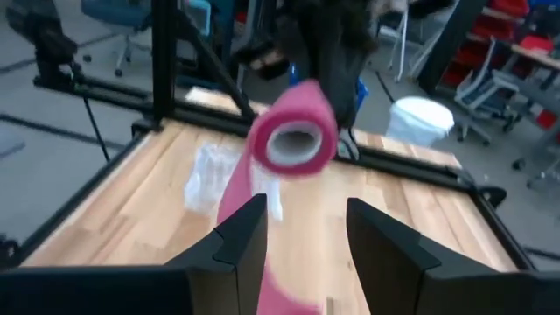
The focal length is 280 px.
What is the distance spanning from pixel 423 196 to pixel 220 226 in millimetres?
624

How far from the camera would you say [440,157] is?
2.485 ft

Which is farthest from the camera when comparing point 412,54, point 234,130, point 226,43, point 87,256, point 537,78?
point 412,54

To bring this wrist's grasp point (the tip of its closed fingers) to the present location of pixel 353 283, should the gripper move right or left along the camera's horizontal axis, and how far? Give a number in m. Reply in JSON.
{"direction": "right", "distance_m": 0.091}

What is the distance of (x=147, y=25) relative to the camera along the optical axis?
2.42 meters

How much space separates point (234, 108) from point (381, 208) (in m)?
0.41

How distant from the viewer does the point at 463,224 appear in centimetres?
56.4

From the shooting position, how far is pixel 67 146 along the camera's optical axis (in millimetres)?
1625

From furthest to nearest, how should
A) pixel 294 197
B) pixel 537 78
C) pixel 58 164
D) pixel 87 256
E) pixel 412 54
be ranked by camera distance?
pixel 412 54
pixel 537 78
pixel 58 164
pixel 294 197
pixel 87 256

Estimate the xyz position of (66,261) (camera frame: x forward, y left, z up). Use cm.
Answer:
(33.4, 25.6, -12.1)

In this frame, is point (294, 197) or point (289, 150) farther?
point (294, 197)

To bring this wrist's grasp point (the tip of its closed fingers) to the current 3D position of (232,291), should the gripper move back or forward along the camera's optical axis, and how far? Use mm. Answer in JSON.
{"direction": "back", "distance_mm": 52}

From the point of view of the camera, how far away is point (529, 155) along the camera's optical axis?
9.466 feet

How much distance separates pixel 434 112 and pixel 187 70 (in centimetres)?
192.2

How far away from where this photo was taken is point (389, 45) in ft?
14.72

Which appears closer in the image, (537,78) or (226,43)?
(226,43)

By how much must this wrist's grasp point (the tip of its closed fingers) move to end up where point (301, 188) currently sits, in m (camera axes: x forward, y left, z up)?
(0.429, -0.027, -0.037)

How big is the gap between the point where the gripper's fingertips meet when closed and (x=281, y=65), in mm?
205

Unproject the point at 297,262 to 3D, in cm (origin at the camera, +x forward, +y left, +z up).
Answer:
(40.6, -2.4, -14.8)

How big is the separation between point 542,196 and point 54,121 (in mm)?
3832

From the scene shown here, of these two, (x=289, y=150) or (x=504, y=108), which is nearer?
(x=289, y=150)

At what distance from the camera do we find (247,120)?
64.0 cm

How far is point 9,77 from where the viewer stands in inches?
81.46

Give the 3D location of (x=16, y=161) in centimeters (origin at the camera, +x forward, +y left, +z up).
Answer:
(145.8, 137.6, -1.1)

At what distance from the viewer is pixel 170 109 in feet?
1.99

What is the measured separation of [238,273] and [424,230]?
0.55m

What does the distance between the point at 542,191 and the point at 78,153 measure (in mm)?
3662
